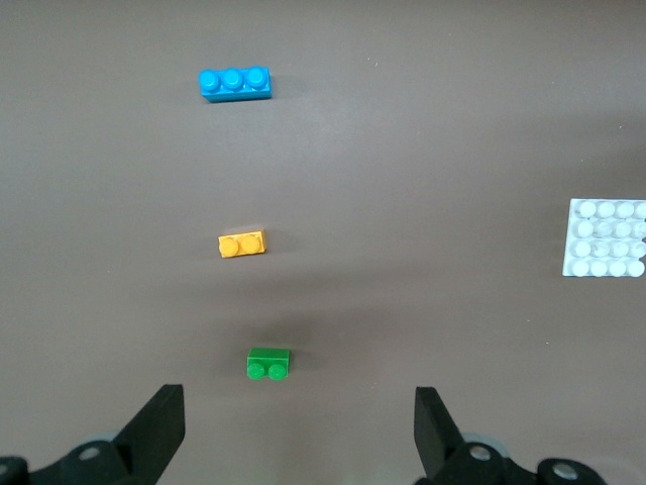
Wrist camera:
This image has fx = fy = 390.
If the gripper fingers can only open to 10 centimeters, is the green brick at x=265, y=363 narrow enough to fit between them?
A: No B: Yes
B
with the green brick at x=265, y=363 as reference, is the yellow block at x=249, y=243 up or down in the image
A: down B: up
B
